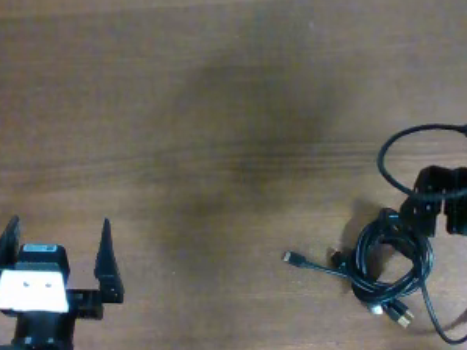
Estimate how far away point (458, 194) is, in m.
0.664
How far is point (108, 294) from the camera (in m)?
0.736
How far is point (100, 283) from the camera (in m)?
0.723
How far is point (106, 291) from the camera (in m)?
0.726
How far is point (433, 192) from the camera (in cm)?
68.0
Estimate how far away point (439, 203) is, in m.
0.680
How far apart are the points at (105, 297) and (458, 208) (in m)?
0.367
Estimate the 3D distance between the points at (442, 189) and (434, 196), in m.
0.011
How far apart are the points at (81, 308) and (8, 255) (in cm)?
11.3
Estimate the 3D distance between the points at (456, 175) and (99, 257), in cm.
36.0
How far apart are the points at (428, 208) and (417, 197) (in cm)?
4.8
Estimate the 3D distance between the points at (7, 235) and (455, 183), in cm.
45.3
